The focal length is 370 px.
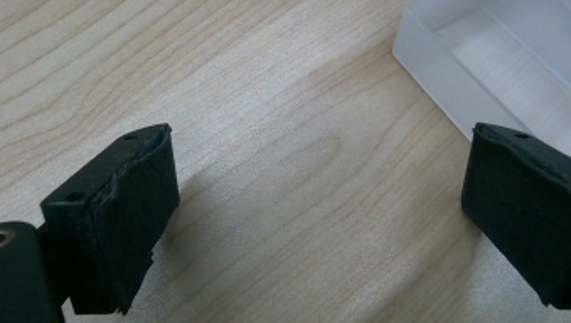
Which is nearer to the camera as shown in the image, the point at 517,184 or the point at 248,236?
the point at 517,184

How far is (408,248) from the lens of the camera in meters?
0.10

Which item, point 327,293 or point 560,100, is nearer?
point 327,293

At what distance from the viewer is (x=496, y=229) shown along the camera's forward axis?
8.0cm

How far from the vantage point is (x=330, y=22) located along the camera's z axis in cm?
12.6

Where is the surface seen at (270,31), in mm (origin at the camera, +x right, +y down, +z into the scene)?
(-5, -45, 125)

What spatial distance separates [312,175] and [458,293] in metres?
0.05

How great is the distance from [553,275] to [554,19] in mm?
100

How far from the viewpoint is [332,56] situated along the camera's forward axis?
121mm

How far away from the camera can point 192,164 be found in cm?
10.6

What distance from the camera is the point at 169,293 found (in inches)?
3.64

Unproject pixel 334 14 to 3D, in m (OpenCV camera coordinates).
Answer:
(0.017, -0.052, 0.128)

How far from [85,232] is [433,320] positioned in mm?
79

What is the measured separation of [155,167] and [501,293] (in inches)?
3.51

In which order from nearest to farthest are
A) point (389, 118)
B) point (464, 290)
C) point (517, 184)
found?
point (517, 184) → point (464, 290) → point (389, 118)

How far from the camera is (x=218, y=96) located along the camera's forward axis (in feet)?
0.38

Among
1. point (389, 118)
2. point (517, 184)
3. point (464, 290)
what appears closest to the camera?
point (517, 184)

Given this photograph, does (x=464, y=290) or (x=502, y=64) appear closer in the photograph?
(x=464, y=290)

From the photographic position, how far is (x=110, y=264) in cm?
6.4

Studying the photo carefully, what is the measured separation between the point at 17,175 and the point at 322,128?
88 millimetres

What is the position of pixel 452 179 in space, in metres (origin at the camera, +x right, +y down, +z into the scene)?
(0.048, 0.005, 0.103)

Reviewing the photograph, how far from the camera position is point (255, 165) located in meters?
0.11

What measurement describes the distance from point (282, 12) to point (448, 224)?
89 mm
